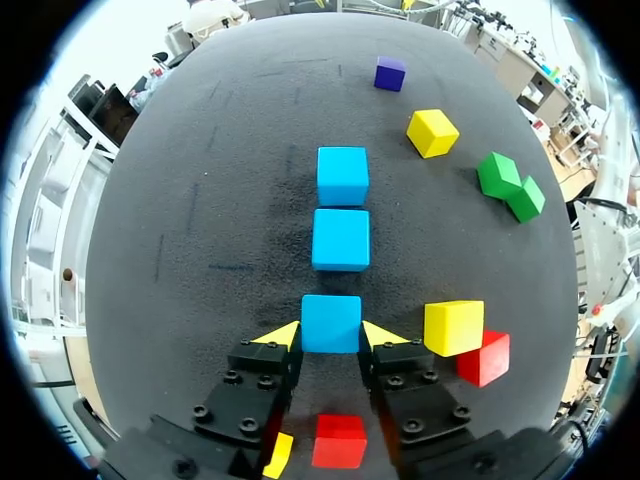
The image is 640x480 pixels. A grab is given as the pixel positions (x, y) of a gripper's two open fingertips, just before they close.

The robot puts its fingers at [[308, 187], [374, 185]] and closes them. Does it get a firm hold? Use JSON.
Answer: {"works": true}

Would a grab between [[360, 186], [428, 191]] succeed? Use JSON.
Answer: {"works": false, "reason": "finger_hits_object"}

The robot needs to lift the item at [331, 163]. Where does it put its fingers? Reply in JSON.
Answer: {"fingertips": [[303, 183], [378, 184]]}

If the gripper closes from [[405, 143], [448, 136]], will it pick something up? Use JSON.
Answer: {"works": true}

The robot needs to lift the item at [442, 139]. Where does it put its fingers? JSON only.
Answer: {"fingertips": [[420, 155], [453, 147]]}

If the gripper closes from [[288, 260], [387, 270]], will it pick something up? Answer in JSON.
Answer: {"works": true}

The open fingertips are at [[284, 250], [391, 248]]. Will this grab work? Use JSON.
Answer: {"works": true}

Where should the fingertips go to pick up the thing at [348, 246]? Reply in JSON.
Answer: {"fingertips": [[297, 246], [379, 247]]}

